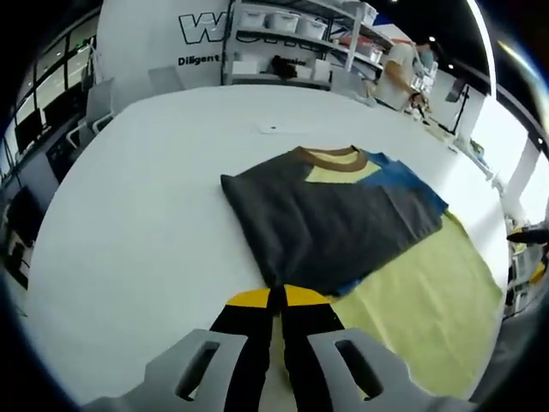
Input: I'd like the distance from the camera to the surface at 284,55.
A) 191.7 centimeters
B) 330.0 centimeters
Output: A
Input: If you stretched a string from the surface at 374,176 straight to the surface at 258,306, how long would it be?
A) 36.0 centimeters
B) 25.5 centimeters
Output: B
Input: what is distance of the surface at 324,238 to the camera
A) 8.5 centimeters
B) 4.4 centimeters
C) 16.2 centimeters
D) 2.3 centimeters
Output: C
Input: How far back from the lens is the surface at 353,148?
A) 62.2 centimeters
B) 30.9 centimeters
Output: B
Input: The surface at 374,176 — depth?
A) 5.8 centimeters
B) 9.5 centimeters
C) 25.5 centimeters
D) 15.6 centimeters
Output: C
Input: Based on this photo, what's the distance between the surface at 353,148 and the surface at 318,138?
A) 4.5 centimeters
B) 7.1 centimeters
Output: B
